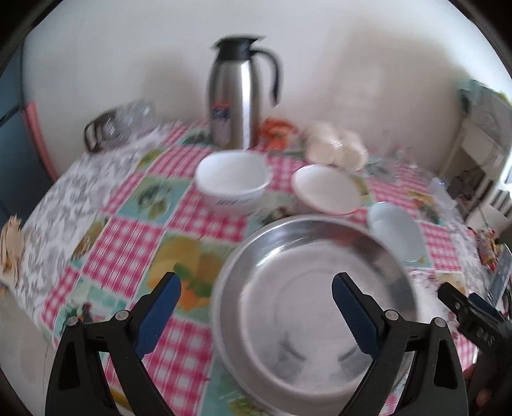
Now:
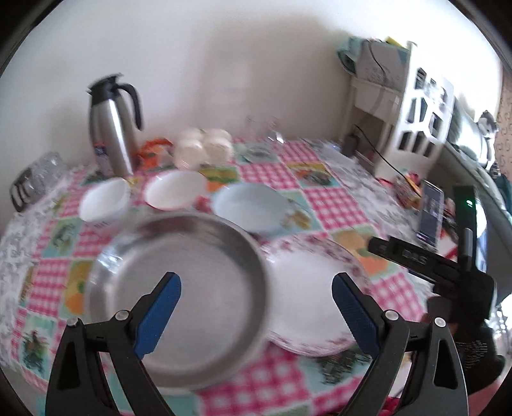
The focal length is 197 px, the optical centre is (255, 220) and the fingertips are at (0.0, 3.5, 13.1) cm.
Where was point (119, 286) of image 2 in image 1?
[255, 286]
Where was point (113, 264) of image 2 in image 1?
[259, 256]
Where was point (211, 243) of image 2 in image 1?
[368, 264]
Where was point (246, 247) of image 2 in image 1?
[404, 281]
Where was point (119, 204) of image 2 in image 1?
[258, 185]
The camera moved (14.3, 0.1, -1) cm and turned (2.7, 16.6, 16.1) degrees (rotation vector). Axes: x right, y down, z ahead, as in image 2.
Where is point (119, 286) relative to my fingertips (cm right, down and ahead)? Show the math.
Same point in image 1: (255, 286)
Lens distortion: too large to triangulate
Estimated depth ≈ 19.8 cm
Right of the camera ≈ -17.4 cm
Down from the camera ≈ 8.6 cm
Offset = (right, down, depth) − fingertips = (-17.4, 8.6, 19.8) − (0.0, 3.5, 13.1) = (-17.4, 5.1, 6.7) cm
Is that point where the fingertips would close? no
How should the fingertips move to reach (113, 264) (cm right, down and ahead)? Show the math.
Same point in image 1: (259, 256)
Lens distortion: too large to triangulate
Estimated depth ≈ 20.8 cm
Right of the camera ≈ -18.9 cm
Down from the camera ≈ 5.9 cm
Offset = (right, down, depth) − fingertips = (-18.9, 5.9, 20.8) − (0.0, 3.5, 13.1) = (-18.9, 2.4, 7.7) cm
Is that point where the fingertips would close? no
